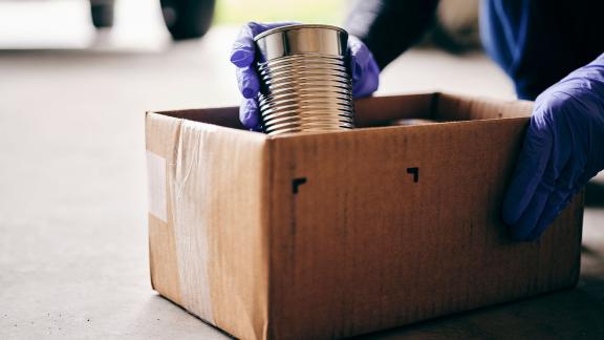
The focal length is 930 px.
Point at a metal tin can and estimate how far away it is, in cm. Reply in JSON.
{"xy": [304, 79], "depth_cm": 74.3}
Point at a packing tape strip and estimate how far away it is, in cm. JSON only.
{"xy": [191, 221], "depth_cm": 74.0}
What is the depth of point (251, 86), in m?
0.769
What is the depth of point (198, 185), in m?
0.725
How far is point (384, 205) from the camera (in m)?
0.715
